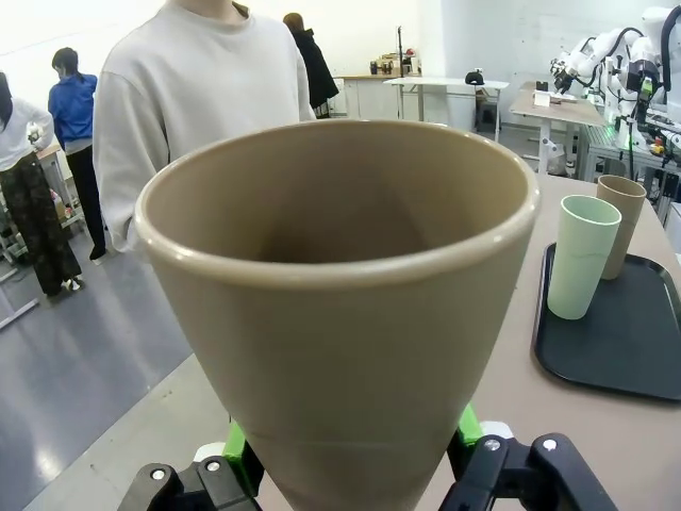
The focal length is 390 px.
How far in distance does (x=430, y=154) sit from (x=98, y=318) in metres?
2.482

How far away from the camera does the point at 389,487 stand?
0.291 feet

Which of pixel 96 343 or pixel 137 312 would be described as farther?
pixel 137 312

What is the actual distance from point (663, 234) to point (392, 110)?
346.4 centimetres

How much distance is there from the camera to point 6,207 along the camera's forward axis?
6.124 ft

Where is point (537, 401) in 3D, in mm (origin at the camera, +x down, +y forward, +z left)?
(161, 375, -225)

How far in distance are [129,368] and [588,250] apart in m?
1.941

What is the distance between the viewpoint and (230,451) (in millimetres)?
97

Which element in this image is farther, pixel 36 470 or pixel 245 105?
pixel 36 470

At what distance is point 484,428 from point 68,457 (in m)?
1.814

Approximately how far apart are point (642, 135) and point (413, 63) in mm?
2826

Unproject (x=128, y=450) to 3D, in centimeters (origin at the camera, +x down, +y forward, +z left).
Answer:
(76.5, 124.5, 84.2)

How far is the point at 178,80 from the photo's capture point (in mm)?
496

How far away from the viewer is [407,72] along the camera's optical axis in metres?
4.014

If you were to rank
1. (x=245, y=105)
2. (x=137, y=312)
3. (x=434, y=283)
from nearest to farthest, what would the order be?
(x=434, y=283) → (x=245, y=105) → (x=137, y=312)

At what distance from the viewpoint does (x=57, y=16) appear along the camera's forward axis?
274.1 cm

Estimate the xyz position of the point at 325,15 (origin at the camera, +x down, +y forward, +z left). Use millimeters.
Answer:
(-3189, 4338, 178)

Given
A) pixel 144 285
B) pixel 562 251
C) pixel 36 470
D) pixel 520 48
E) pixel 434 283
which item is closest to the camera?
pixel 434 283

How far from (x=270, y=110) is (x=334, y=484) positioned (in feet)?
2.107

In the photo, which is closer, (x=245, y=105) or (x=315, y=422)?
(x=315, y=422)

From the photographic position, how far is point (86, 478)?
1109 millimetres

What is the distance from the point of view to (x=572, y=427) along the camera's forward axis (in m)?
0.335

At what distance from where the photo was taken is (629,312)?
46.4 centimetres
